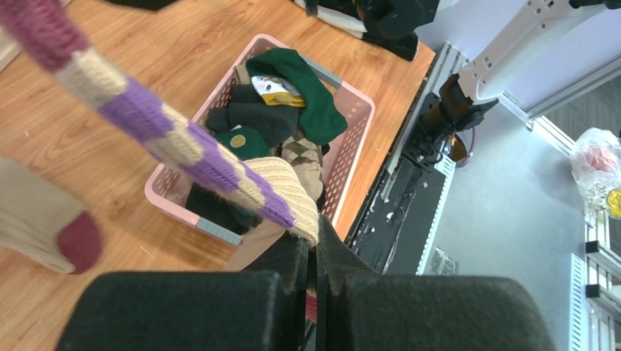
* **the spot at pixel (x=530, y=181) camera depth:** 0.727 m
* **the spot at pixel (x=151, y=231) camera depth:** 0.385 m
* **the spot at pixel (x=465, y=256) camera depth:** 0.563 m
